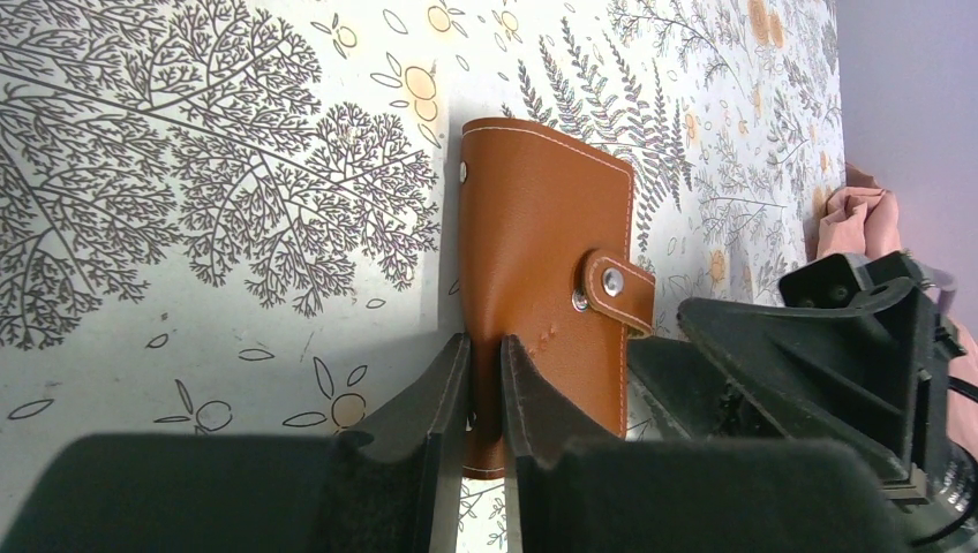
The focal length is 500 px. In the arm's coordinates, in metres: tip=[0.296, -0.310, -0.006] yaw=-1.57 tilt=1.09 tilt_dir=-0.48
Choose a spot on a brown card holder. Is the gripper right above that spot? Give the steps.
Brown card holder: pixel (555, 288)
Where the gripper would land: (466, 341)
Error right in the picture ≈ 0.024 m
Error up in the picture ≈ 0.017 m
Picture right, in the arm's axes = (cos(yaw), sin(yaw)) = (cos(-1.57), sin(-1.57)) = (0.001, -1.000)
Picture up, in the arm's axes = (-sin(yaw), cos(yaw)) = (1.000, 0.001)
Move = error right * picture right + error up * picture up = 0.024 * (0.001, -1.000) + 0.017 * (1.000, 0.001) = (0.017, -0.024) m
Target = tip + move = (0.296, -0.310) + (0.017, -0.024) = (0.313, -0.334) m
Length of the move = sqrt(0.017^2 + (-0.024)^2) = 0.029 m
Lined up (within 0.02 m)? 0.029 >= 0.02, so no
